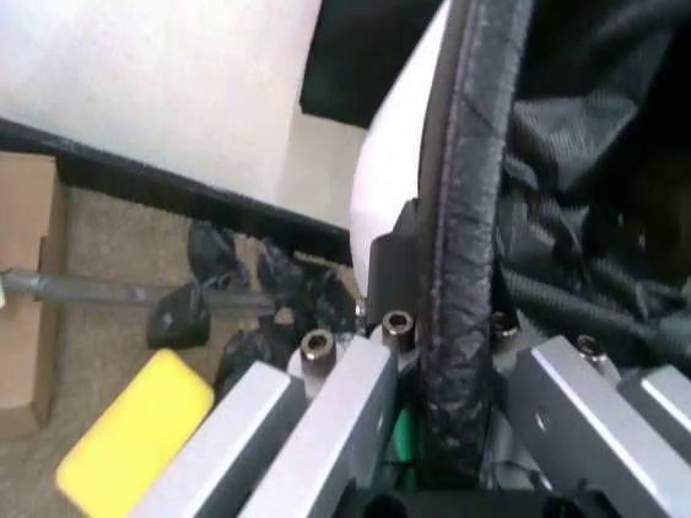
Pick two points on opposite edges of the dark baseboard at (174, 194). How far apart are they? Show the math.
True size: about 4.2 cm
Opposite edges: (169, 210), (180, 177)
Size in the image = sqrt((180 - 169)^2 + (210 - 177)^2) = 35 px
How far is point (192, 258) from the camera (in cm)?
47.4
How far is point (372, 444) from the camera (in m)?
0.077
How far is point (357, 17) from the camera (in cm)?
30.8
